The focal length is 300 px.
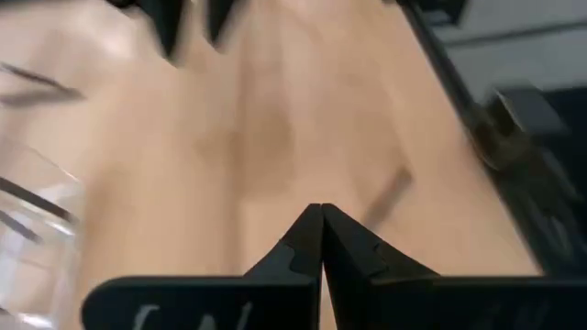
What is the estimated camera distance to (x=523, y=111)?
0.625 ft

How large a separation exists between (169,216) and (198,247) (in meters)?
0.040

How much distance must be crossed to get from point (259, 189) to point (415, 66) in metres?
0.201

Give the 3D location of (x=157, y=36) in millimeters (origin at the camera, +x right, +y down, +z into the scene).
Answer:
(-94, -89, 200)

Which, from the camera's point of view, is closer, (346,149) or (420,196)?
(420,196)

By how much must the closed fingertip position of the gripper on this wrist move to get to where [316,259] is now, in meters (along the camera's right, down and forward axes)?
(-0.005, 0.001, -0.044)

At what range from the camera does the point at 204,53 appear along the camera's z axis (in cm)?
35.4

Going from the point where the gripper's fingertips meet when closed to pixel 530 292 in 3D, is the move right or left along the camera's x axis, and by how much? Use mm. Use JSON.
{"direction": "right", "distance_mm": 18}

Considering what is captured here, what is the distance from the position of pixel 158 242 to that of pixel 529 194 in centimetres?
27.2

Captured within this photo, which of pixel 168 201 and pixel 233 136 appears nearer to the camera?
pixel 168 201

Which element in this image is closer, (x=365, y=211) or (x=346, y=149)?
(x=365, y=211)

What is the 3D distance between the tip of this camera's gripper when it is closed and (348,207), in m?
0.125

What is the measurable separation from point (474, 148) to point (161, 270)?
0.865 feet

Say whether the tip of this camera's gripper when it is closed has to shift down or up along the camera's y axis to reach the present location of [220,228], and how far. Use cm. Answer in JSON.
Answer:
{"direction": "down", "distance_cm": 2.9}

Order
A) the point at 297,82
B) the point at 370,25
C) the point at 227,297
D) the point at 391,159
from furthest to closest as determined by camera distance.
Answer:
1. the point at 370,25
2. the point at 297,82
3. the point at 391,159
4. the point at 227,297

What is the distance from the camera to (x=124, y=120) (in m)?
0.311

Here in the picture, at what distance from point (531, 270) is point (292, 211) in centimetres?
16.6

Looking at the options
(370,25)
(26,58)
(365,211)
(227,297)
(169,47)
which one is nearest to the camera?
(227,297)

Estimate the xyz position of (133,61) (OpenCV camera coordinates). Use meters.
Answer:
(-0.201, -0.131, 0.364)

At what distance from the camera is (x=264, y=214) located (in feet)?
0.774

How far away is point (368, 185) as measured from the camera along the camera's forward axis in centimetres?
23.8

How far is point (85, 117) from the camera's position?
1.054 ft

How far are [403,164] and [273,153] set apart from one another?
0.110 metres

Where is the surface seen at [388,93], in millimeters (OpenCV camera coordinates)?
(89, -72, 286)

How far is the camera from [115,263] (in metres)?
0.230

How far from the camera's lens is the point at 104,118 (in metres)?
0.317

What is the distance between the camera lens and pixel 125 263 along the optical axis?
0.228 metres
